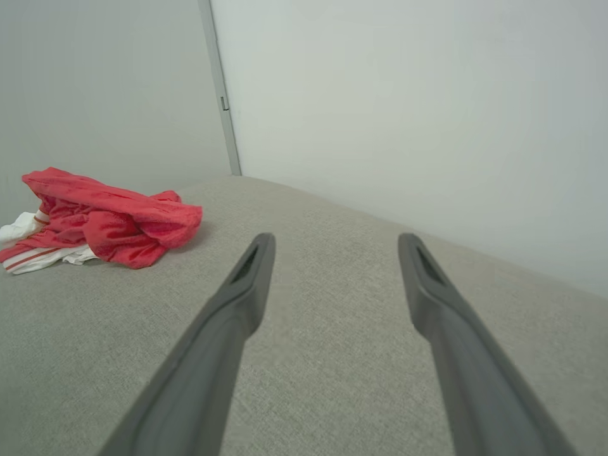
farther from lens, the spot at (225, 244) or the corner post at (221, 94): the corner post at (221, 94)
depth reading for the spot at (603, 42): 33 centimetres
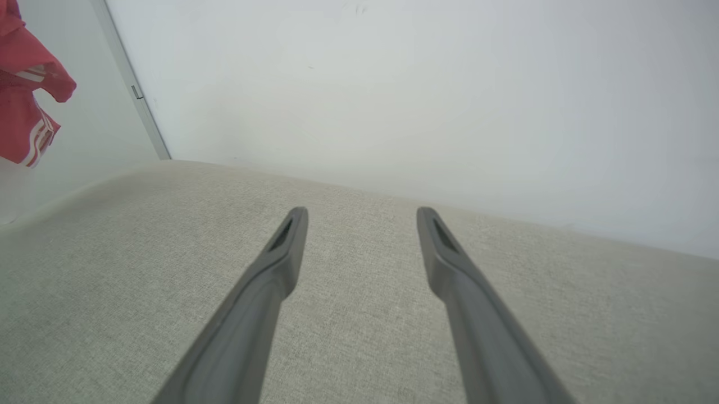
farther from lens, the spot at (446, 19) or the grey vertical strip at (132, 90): the grey vertical strip at (132, 90)
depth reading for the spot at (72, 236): 34 centimetres
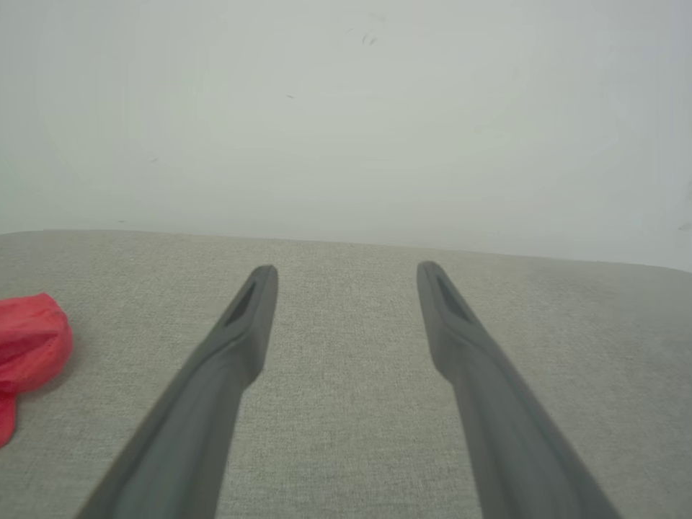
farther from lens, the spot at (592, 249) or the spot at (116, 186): the spot at (592, 249)
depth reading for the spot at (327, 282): 37 centimetres
